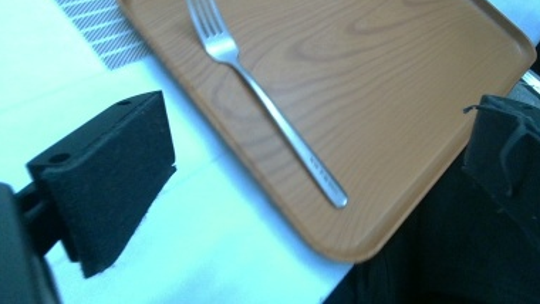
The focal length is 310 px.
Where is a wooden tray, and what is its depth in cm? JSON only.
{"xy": [378, 46], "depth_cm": 29.4}
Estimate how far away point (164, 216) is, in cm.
17.3
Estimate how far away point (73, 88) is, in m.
0.191
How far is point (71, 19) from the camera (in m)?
0.213
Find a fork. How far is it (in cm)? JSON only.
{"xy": [213, 33], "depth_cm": 23.8}
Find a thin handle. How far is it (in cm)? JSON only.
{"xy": [326, 181], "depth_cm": 20.9}
